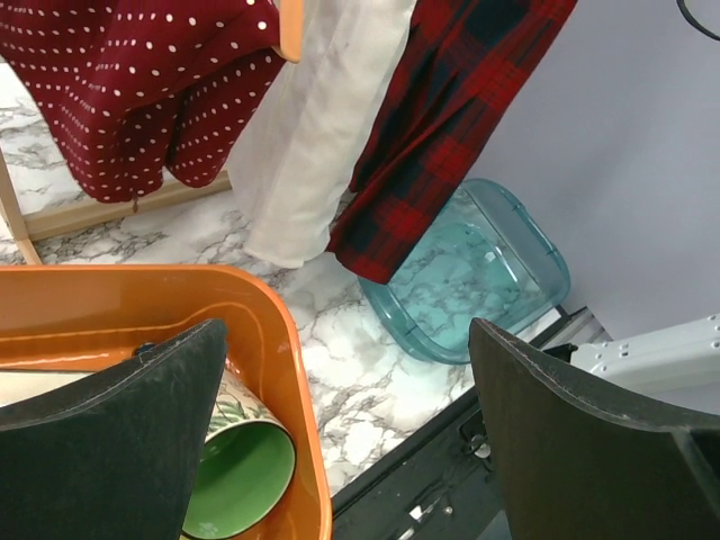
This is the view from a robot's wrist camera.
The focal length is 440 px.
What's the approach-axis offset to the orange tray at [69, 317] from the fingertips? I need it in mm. 139 millimetres from the fingertips.
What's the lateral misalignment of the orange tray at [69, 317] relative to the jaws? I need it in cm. Looks like 25.5 centimetres to the left.
